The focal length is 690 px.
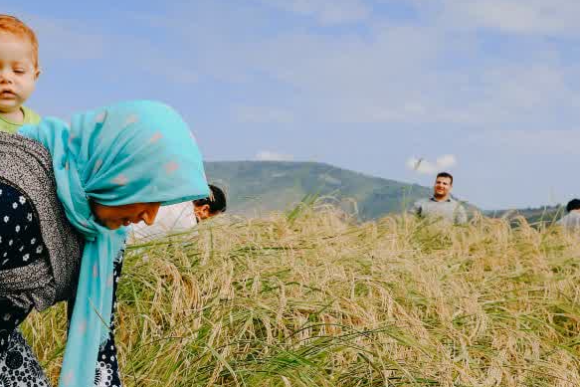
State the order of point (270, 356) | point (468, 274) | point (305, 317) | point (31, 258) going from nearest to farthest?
point (31, 258) → point (270, 356) → point (305, 317) → point (468, 274)

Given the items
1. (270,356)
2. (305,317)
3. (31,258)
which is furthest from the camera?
(305,317)

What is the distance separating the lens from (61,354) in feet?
7.35

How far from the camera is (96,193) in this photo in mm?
1310

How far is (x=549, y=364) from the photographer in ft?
7.51

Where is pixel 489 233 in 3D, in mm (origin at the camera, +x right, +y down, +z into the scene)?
(1411, 297, 5050)

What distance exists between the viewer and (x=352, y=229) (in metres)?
4.46

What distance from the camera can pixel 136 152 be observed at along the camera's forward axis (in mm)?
1257

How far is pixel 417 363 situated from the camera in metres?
2.08

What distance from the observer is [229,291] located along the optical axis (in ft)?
8.04

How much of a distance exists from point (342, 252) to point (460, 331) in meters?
0.93

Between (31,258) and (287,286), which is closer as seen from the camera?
(31,258)

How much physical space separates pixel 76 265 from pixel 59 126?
293 millimetres

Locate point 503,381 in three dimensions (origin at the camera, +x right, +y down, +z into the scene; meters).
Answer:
(0.66, 0.59, 2.15)

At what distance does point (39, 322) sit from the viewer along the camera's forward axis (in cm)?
245

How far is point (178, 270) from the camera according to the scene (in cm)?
273

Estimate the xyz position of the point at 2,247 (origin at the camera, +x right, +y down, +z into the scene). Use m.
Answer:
(-0.52, 0.10, 1.19)

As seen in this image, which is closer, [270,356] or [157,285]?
[270,356]

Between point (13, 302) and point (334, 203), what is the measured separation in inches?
147

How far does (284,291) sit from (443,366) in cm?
62

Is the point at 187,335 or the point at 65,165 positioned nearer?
the point at 65,165

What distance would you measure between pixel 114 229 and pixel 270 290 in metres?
1.17

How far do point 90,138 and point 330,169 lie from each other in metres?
3.48
